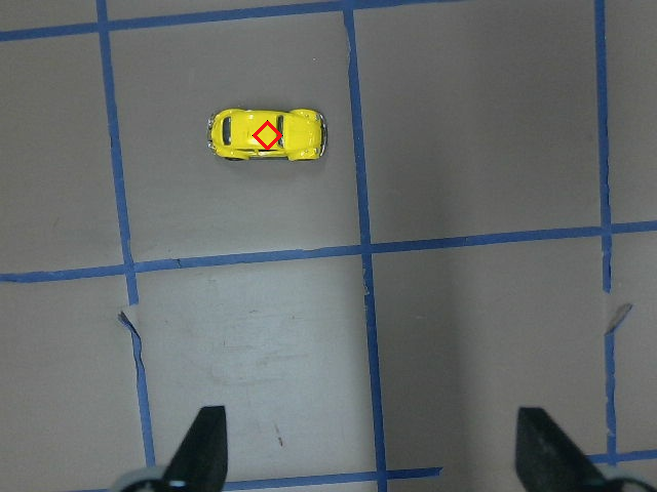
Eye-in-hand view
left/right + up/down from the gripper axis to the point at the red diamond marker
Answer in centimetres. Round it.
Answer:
left: 7 centimetres, up: 13 centimetres
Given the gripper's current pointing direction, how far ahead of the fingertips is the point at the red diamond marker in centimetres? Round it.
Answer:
30 centimetres
